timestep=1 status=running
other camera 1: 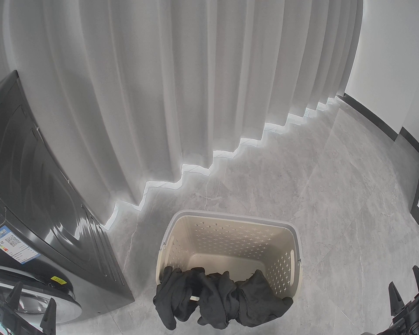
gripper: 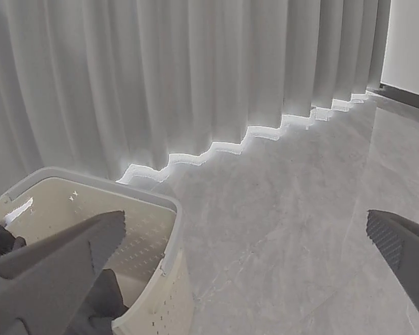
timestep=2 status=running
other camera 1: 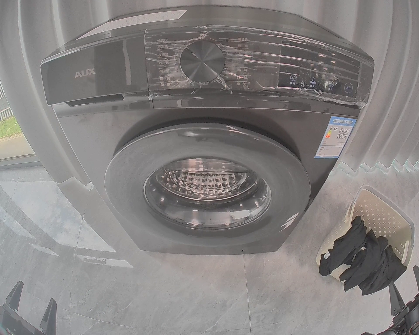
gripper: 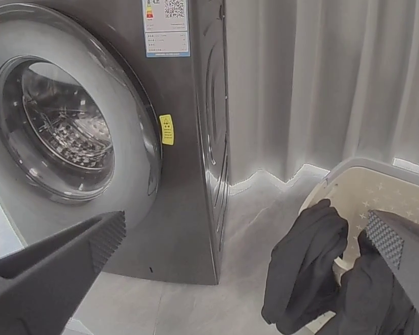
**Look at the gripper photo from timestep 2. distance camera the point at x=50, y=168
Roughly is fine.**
59 cm.

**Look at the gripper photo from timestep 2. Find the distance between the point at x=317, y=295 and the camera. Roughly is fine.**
41 cm.

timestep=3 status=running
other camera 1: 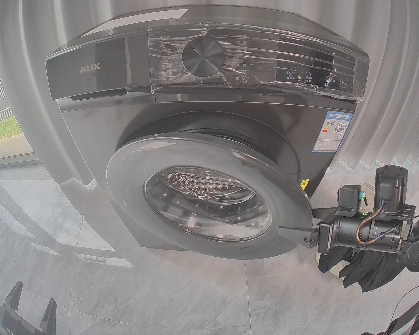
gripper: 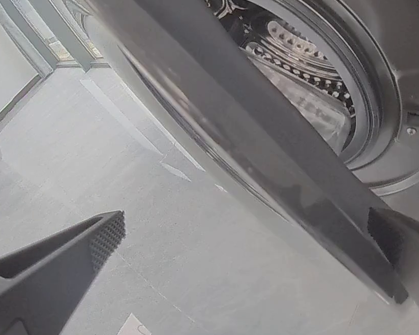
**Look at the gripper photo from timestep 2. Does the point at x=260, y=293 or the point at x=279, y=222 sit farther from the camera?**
The point at x=279, y=222.

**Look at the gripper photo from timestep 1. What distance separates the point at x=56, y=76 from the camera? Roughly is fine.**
83 cm.

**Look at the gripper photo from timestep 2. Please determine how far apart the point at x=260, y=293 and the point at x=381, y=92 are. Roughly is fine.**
77 cm.

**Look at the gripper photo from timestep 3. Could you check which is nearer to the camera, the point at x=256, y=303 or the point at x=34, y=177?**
The point at x=256, y=303.

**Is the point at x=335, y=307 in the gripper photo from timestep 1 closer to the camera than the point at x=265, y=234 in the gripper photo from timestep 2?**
Yes.

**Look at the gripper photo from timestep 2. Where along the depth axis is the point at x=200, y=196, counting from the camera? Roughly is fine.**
51 cm.

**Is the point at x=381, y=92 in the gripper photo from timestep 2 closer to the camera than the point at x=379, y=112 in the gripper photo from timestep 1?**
Yes.

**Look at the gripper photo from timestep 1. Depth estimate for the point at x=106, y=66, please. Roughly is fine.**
84 cm.

